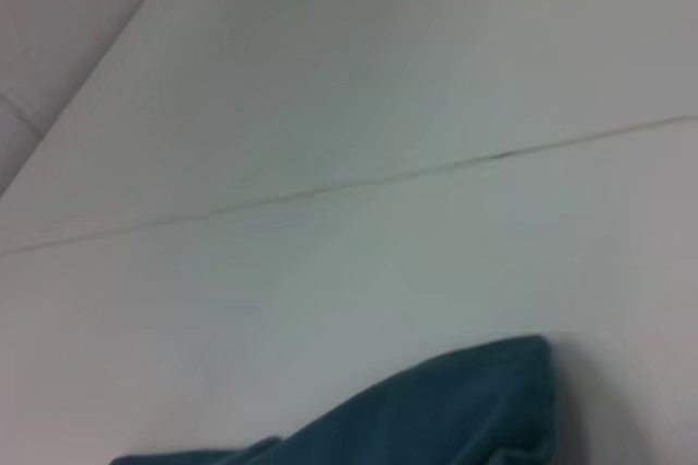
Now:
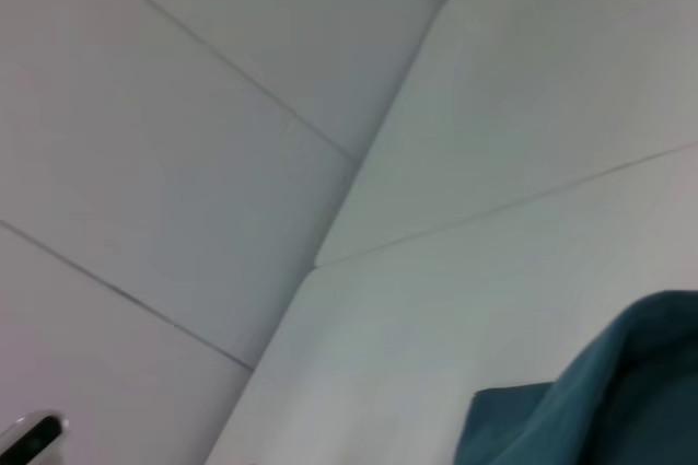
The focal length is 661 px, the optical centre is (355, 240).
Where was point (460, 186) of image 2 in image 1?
[146, 185]
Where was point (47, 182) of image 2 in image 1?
out of view
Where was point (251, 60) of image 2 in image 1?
out of view
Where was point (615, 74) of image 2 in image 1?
[322, 90]
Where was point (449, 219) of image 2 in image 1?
[127, 223]
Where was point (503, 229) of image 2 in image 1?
[185, 245]
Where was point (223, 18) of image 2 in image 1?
out of view
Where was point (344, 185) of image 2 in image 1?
[13, 161]
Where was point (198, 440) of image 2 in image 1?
out of view
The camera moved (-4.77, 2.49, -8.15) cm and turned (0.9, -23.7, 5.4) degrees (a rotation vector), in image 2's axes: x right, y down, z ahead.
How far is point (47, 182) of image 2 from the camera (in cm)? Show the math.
In image 1: out of view, so can't triangulate
Depth ≈ 87.6 cm
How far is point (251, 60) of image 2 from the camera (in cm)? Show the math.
In image 1: out of view, so can't triangulate
Depth ≈ 104.3 cm
